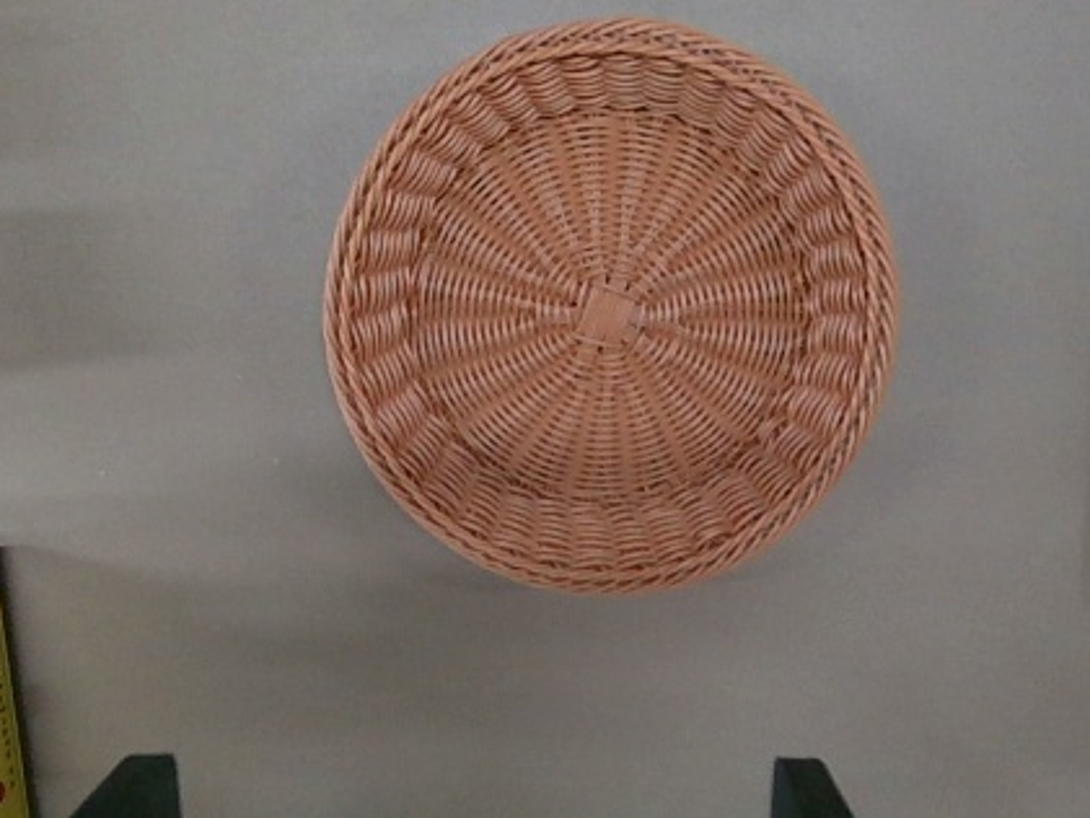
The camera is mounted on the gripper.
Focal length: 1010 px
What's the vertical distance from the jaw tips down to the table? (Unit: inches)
The drop is 17 inches.
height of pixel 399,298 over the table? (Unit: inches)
It's 1 inch up.
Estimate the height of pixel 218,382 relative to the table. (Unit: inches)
It's 0 inches up.
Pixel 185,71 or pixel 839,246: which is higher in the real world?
Pixel 839,246 is higher.
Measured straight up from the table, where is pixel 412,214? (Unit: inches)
Its height is 1 inch.
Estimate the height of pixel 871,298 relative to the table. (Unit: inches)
Its height is 2 inches.
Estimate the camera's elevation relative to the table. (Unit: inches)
The camera is at 23 inches.
